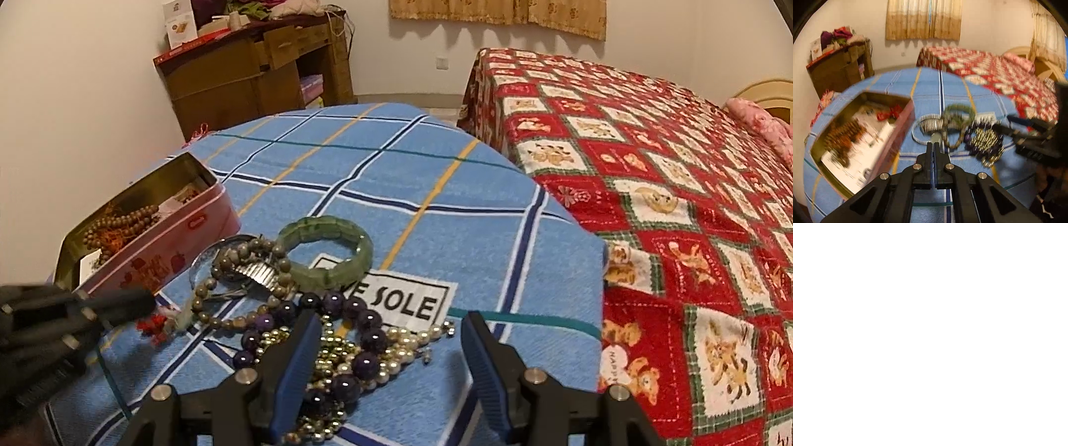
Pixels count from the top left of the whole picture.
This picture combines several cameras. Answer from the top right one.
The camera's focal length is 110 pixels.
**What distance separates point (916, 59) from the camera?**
197.6 centimeters

